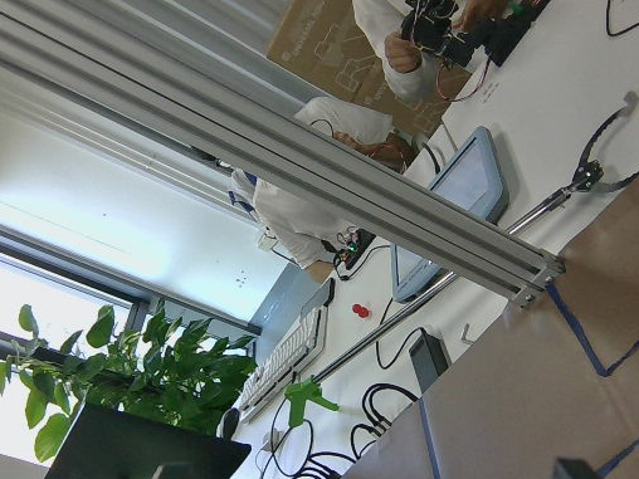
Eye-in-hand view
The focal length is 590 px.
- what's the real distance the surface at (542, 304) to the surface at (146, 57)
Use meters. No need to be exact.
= 0.47
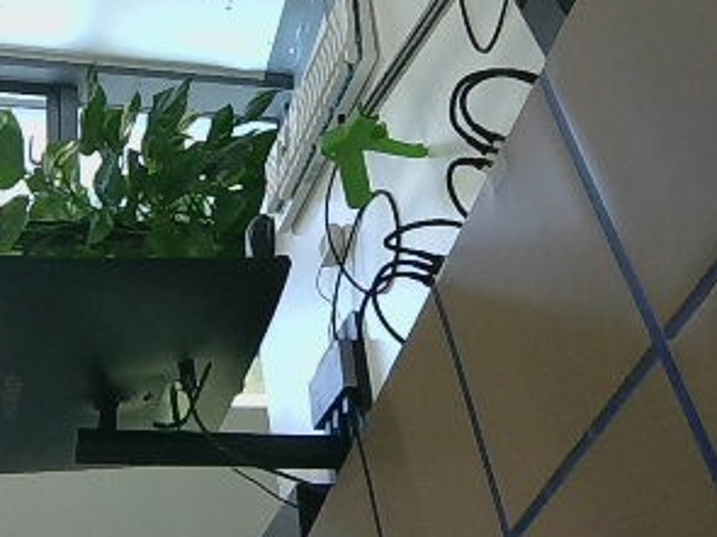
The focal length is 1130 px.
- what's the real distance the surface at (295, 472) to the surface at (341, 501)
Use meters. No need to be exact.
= 0.25
